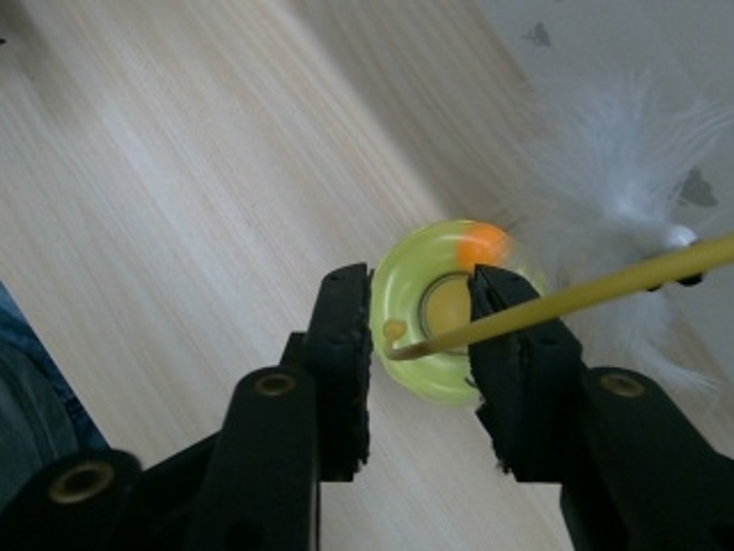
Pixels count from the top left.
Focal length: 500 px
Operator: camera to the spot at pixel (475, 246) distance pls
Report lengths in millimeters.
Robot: about 227 mm
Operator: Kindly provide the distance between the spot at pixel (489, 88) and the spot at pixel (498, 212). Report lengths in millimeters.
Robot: about 69 mm
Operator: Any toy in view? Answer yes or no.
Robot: yes
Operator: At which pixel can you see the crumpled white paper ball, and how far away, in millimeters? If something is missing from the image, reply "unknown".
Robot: unknown
